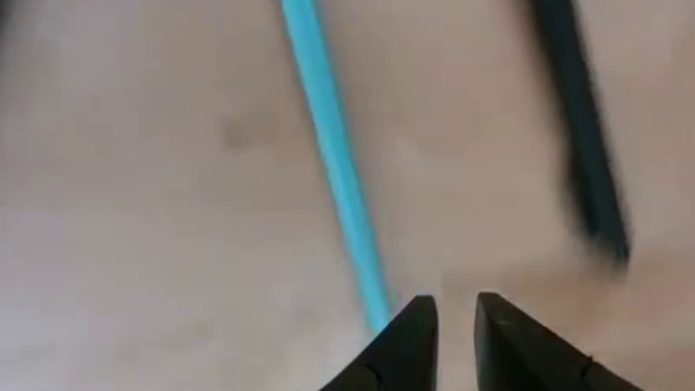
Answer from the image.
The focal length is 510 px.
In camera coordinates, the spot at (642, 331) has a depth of 18.0 cm.
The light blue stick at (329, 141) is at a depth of 12.2 cm.
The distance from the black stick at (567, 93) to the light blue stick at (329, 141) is 6.2 cm.
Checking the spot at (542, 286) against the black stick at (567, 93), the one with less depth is the black stick at (567, 93).
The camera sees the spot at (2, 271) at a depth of 12.2 cm.
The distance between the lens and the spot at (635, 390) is 5.9 cm.
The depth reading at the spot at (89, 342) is 13.4 cm.
